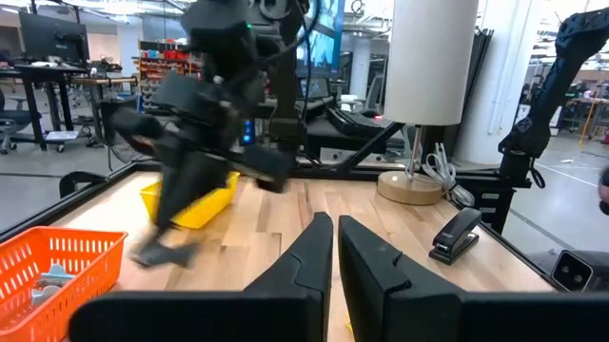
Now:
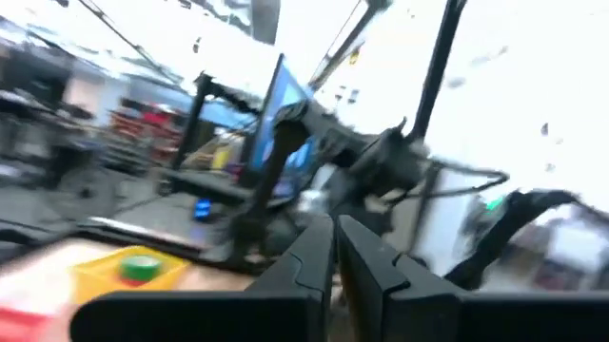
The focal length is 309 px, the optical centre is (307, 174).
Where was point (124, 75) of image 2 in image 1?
[132, 16]
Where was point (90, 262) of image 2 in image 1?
[153, 185]
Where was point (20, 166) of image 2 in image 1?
[77, 129]
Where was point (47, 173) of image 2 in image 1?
[100, 130]
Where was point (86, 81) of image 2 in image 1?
[98, 32]
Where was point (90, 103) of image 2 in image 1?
[112, 53]
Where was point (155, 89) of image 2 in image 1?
[168, 24]
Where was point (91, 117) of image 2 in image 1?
[118, 68]
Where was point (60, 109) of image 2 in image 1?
[89, 67]
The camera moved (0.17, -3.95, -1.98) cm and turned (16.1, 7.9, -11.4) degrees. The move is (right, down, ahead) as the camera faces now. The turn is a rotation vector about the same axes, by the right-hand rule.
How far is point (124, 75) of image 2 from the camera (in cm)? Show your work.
Match in image 1: (132, 16)
Lens distortion: small
Without the rotation = (132, 16) rotated by (-16.1, -7.9, 11.4) degrees = (122, 72)
Parallax in y = 72 − 75 = -3 px, too small to triangulate
Depth by eye ≈ 363.0 cm
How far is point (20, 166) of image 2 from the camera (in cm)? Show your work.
Match in image 1: (77, 129)
Lens distortion: small
Without the rotation = (77, 129) rotated by (-16.1, -7.9, 11.4) degrees = (16, 162)
Parallax in x = 16 − 20 = -4 px, too small to triangulate
Depth by eye ≈ 277.0 cm
